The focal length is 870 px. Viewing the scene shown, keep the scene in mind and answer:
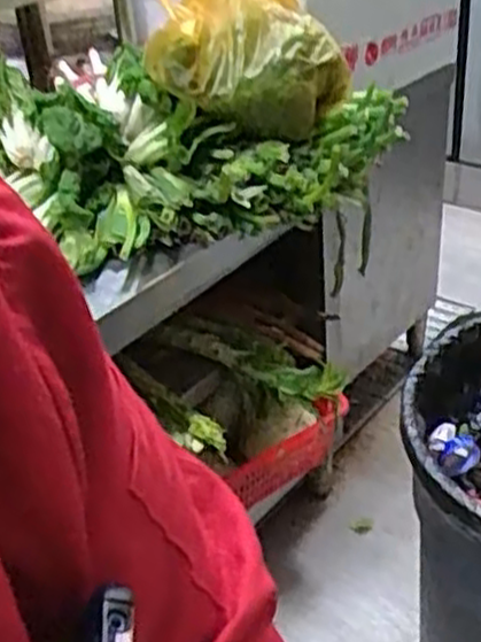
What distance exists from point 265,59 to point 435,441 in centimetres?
60.5

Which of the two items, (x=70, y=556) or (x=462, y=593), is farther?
(x=462, y=593)

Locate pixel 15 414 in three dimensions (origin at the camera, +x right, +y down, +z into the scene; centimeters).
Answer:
(-6.2, 2.6, 24.5)

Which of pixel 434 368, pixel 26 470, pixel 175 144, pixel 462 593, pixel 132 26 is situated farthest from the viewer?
pixel 132 26

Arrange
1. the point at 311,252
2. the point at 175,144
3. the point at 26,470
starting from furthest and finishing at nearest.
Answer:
the point at 311,252 → the point at 175,144 → the point at 26,470

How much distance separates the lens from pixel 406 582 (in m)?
1.76

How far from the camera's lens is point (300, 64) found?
1269 mm

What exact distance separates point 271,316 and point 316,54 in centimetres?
52.4

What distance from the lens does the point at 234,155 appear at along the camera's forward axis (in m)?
1.26

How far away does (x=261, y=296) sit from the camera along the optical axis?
5.362 ft

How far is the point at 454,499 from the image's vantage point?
922 millimetres

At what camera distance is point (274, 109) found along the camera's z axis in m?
1.29

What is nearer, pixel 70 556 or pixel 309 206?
pixel 70 556

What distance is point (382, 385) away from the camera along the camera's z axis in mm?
2378

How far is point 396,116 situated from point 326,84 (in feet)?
0.59

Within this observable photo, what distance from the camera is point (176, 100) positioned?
1292mm

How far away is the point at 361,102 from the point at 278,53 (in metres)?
0.18

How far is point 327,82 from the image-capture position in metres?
1.31

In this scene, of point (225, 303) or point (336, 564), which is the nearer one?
point (225, 303)

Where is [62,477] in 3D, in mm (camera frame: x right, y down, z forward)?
(-52, 46, 257)

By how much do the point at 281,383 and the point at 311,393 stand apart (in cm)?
5.7

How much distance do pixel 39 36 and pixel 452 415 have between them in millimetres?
1187

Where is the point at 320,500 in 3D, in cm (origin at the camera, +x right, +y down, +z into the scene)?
(18.2, 40.6, 195.1)
